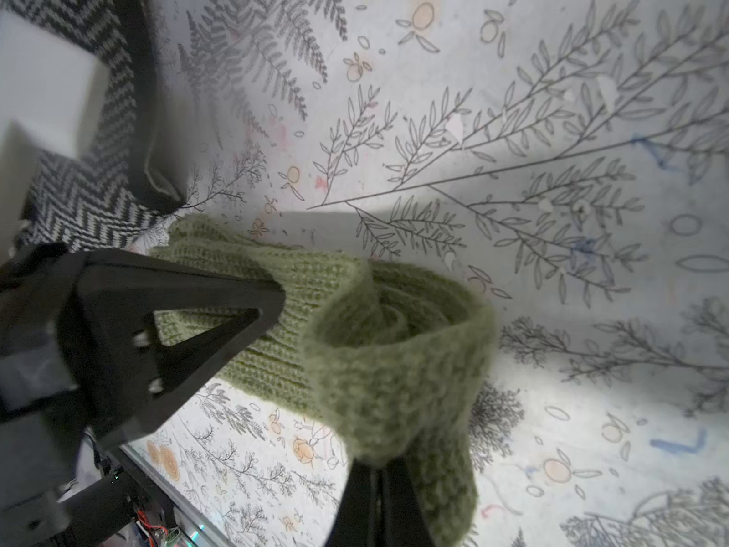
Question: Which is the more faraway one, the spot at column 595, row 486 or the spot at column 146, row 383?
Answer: The spot at column 146, row 383

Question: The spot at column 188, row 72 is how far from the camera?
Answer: 20.2 cm

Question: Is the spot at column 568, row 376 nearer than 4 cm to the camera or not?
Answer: No

